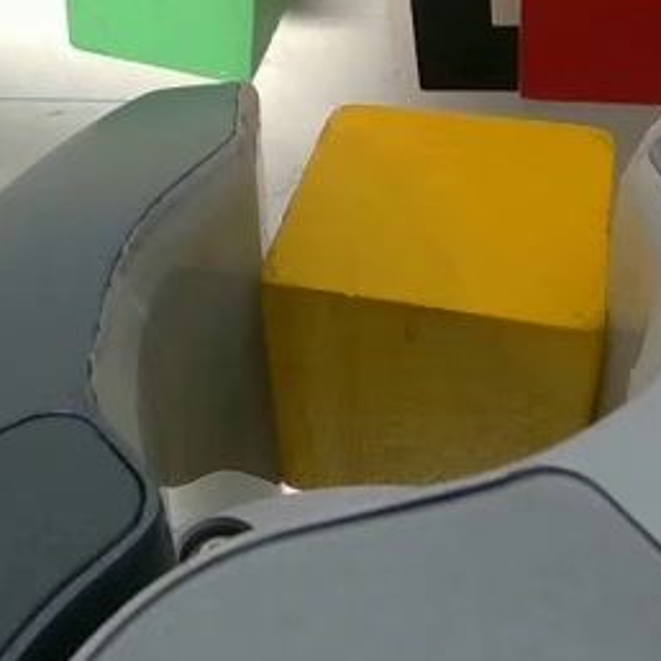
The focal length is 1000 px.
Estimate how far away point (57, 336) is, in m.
0.082
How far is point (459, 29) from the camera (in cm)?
23.1
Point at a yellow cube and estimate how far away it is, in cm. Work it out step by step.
Position in the image: (434, 275)
Edge pixels: (262, 293), (602, 309)
Apparent span = sqrt((602 - 262)^2 + (309 - 293)^2) = 340 px
Real span: about 3.6 cm
Depth = focal length * real span / apparent span = 1000 * 3.6 / 340 = 10.6 cm
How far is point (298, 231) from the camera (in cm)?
11.6
